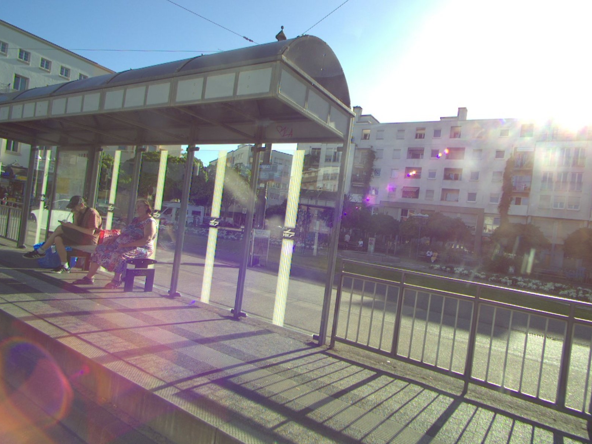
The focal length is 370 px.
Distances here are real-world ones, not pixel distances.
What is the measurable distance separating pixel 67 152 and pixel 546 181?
5427 cm

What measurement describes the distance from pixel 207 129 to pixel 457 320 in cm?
639

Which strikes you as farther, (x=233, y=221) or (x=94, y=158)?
(x=233, y=221)

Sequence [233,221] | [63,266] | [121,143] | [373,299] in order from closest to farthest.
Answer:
[63,266] → [121,143] → [373,299] → [233,221]

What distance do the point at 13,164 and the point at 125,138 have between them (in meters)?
36.4

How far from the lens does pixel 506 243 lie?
27.5 m

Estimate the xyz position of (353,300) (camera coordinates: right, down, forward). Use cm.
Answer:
(137, 177, 845)

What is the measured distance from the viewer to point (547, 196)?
1667 inches

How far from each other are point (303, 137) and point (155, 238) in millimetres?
2908

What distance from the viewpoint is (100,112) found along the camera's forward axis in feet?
14.6

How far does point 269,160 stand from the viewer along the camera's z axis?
42.0ft

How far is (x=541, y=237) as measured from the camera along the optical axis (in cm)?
3772

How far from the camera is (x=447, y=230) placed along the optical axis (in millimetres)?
35382

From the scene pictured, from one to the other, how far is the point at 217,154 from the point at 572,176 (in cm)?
4941

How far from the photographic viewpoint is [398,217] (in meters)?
53.5

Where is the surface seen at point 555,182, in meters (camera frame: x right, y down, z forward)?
(30.99, -4.50, 41.94)

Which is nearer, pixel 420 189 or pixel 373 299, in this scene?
pixel 373 299

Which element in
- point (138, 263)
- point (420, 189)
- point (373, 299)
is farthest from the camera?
point (420, 189)

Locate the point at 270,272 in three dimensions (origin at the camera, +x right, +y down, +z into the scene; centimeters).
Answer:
(-79, 158, 1171)

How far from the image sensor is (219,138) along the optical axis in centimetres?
526

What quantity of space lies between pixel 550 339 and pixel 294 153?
22.2 feet

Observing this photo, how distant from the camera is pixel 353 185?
57364 mm

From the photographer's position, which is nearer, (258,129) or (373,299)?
(258,129)
